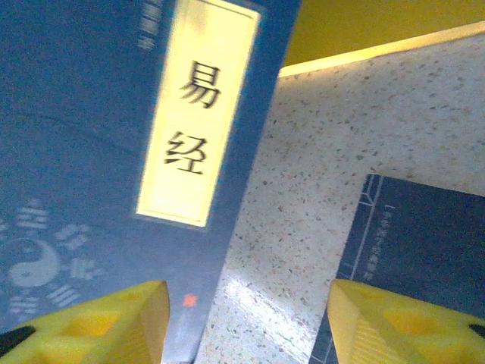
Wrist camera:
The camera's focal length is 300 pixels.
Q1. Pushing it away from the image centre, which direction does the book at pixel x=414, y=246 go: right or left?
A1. right

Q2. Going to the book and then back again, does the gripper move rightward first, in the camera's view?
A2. yes

